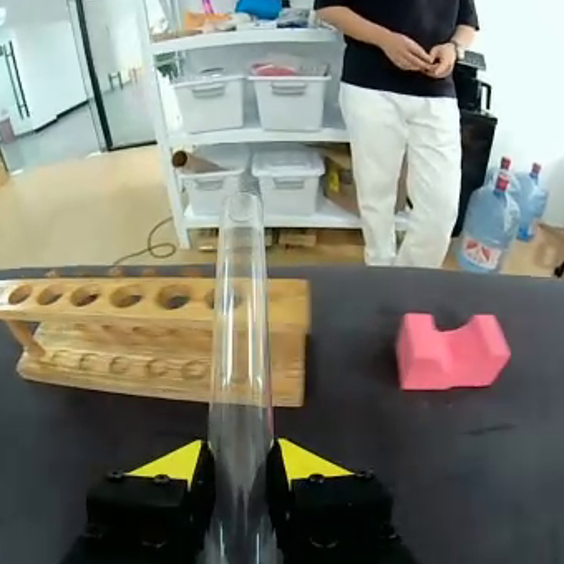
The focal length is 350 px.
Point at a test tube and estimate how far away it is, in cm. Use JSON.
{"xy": [236, 427], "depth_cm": 10.5}
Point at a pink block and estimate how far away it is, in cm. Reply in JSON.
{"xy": [450, 349], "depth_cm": 23.4}
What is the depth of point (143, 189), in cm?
222.9
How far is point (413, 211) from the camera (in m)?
1.07
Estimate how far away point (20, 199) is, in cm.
249.5
